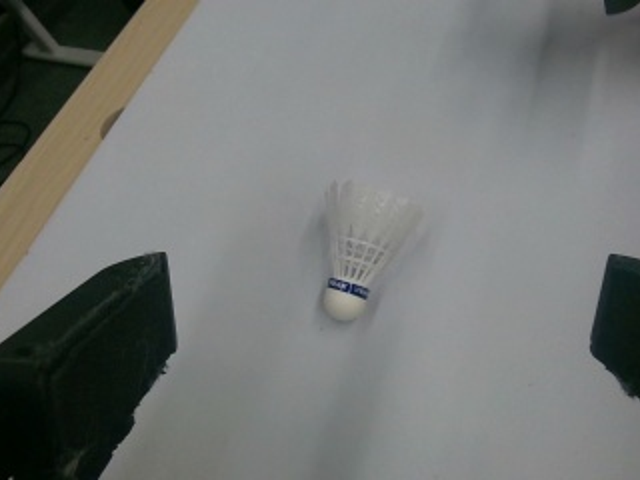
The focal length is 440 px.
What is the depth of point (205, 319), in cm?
29.9
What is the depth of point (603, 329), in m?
0.085
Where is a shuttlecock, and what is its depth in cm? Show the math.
Position in the image: (365, 249)
Opposite edges: (323, 306), (381, 190)
Apparent size = sqrt((381 - 323)**2 + (306 - 190)**2) = 130 px
Actual size ~ 7.9 cm
Distance = focal length * actual size / apparent size = 440 * 7.9 / 130 = 26.7 cm
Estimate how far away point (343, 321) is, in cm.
26.9
